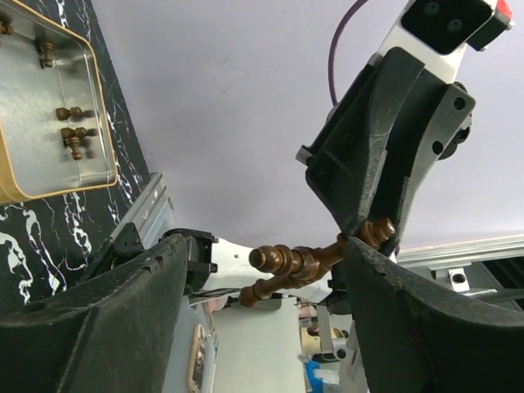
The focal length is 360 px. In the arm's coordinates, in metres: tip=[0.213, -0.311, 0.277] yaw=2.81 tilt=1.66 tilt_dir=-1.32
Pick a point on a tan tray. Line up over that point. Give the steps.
Tan tray: at (4, 75)
Going straight down, the gripper lands: left of the image
Offset right in the image ≈ -0.122 m (as if seen from straight overhead; perspective puts the point's pixel right of the landing spot)
Offset up in the image ≈ 0.241 m
Image right, in the arm's axes = (cos(yaw), sin(yaw)) = (cos(2.81), sin(2.81)) = (-0.946, 0.326)
Image up, in the arm's axes = (-sin(yaw), cos(yaw)) = (-0.326, -0.946)
Move = offset right × image right + offset up × image up = -0.122 × (-0.946, 0.326) + 0.241 × (-0.326, -0.946) = (0.037, -0.268) m
Goal = tip + move = (0.213, -0.311) + (0.037, -0.268) = (0.250, -0.579) m
Length of the move = √(0.037² + (-0.268)²) = 0.271 m
Lined up before moving (within 0.02 m)? 0.271 ≥ 0.02, so no
